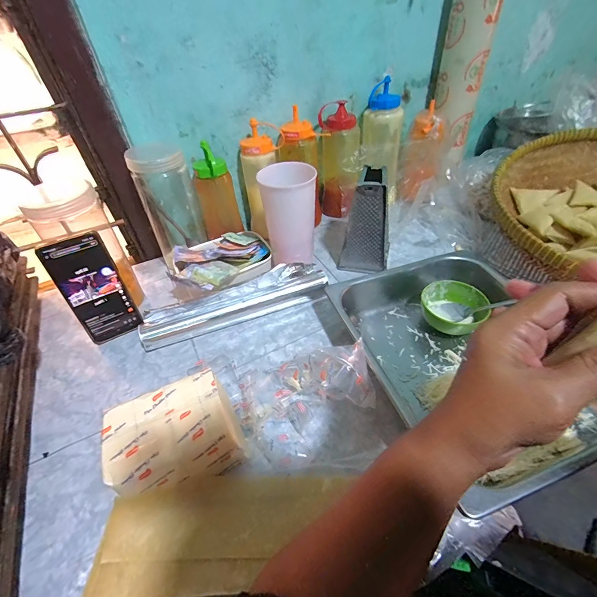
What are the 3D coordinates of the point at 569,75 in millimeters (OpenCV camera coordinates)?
(648, -532, 769)

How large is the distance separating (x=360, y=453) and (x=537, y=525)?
0.555 metres

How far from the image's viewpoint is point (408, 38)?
64.5 centimetres

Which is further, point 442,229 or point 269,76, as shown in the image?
point 442,229

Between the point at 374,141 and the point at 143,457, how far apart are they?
2.242 ft

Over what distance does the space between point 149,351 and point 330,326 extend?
28.1 centimetres

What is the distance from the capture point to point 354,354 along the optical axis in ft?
1.245

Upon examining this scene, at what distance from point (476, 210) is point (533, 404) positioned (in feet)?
2.046

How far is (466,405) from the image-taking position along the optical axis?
17.8 cm

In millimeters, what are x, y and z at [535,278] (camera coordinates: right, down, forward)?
(411, -35, 558)

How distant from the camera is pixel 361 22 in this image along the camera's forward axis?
0.588 m

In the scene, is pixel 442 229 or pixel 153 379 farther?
pixel 442 229

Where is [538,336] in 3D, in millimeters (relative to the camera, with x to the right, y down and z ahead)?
(133, 21, 178)

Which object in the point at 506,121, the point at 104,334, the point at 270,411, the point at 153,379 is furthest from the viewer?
the point at 506,121

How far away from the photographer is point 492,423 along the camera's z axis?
16.8cm

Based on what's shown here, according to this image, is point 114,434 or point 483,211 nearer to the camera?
point 114,434

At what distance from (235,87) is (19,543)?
670 mm

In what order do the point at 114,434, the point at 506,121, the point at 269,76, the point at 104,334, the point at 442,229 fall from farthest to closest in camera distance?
the point at 506,121 > the point at 442,229 > the point at 269,76 > the point at 104,334 > the point at 114,434

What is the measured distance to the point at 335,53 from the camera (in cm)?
59.2

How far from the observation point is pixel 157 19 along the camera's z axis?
461 mm

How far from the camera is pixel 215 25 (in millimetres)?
490

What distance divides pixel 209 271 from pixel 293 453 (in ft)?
1.002

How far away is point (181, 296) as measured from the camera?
579 millimetres
